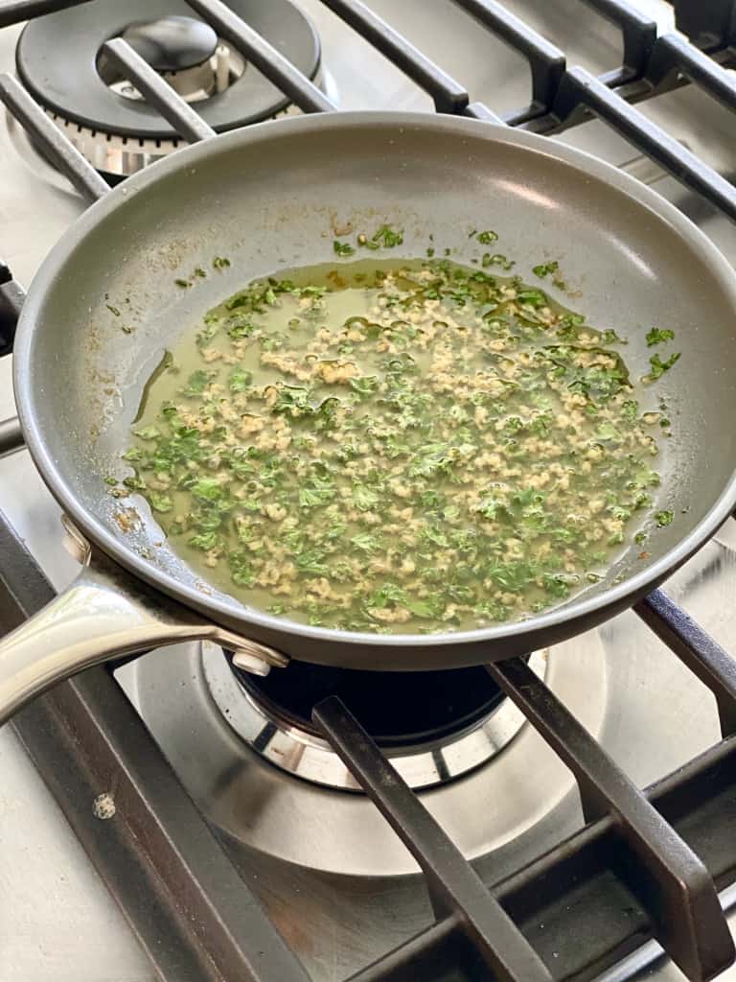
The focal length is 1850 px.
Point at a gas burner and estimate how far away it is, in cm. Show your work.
Location: (383, 706)
Endpoints: (216, 703), (519, 727)
Apparent size = √((519 − 216)² + (727 − 703)²) = 304 px
True size ≈ 12.4 cm
Distance = focal length × true size / apparent size = 1850 × 12.4 / 304 = 75.5 cm
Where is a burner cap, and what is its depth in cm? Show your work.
Location: (379, 699)
Endpoints: (241, 684), (495, 705)
Apparent size = √((495 − 241)² + (705 − 684)²) = 255 px
True size ≈ 10.4 cm
Distance = focal length × true size / apparent size = 1850 × 10.4 / 255 = 75.5 cm
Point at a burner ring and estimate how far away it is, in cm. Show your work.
Location: (322, 754)
Endpoints: (225, 719), (501, 748)
Apparent size = √((501 − 225)² + (748 − 719)²) = 278 px
True size ≈ 11.3 cm
Distance = focal length × true size / apparent size = 1850 × 11.3 / 278 = 75.2 cm
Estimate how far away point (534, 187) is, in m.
0.90
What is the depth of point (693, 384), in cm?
85.0
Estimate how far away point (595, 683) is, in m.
0.78
